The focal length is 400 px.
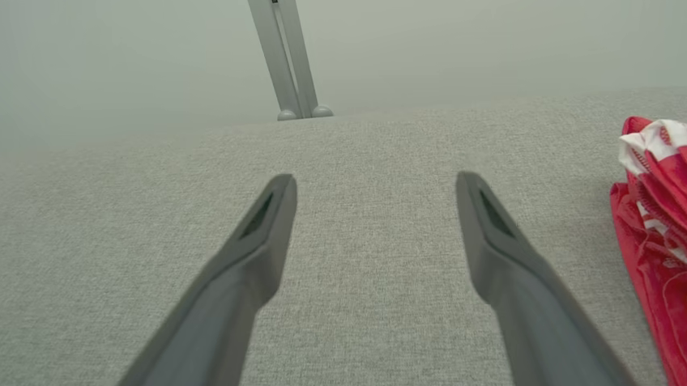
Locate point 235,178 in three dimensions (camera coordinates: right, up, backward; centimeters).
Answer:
(-9.8, 1.4, -36.8)

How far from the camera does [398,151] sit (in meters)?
0.365

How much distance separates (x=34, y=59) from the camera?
2.525 ft

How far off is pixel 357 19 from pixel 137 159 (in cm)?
42.2

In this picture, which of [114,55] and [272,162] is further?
[114,55]

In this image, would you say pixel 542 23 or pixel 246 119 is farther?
pixel 246 119

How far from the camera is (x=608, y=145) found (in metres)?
0.328

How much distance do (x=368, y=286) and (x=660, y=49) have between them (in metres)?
0.723

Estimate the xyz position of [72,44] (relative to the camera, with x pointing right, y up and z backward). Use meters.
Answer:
(-0.511, 0.280, -0.741)

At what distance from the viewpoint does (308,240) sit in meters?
0.288

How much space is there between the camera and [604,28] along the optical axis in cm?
62.6

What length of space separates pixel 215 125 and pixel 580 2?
70.3 cm

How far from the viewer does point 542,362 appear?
6.4 centimetres

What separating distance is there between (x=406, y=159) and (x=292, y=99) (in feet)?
1.551

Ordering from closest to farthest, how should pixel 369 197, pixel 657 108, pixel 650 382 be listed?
pixel 650 382
pixel 369 197
pixel 657 108

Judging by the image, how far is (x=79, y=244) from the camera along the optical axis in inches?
12.85

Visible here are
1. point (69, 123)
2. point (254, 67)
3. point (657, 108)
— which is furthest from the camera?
point (69, 123)

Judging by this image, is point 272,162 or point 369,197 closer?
point 369,197

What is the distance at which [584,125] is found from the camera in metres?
0.358

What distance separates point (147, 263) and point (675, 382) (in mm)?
316

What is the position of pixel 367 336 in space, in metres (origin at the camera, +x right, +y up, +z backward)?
(0.013, -0.078, -0.227)

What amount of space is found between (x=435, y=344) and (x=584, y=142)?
0.233m

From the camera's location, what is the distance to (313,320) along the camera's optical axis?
24.0 cm
